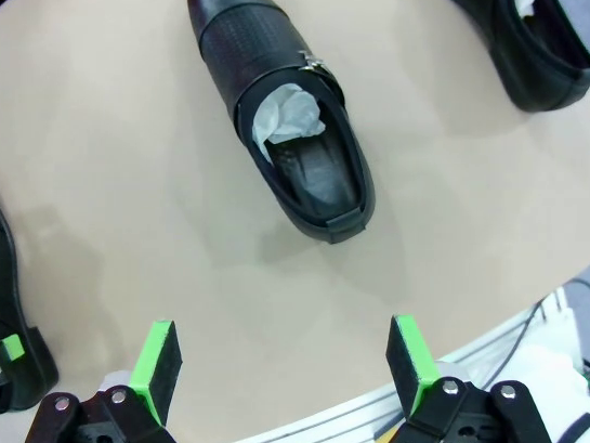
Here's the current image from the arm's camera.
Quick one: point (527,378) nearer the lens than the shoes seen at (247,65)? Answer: no
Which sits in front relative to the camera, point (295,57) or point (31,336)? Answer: Point (295,57) is closer to the camera.
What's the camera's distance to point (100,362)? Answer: I'd estimate 36.9 centimeters.
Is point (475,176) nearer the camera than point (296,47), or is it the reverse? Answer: Point (296,47) is nearer.
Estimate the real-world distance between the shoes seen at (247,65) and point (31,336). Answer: I get 35.2 centimeters.
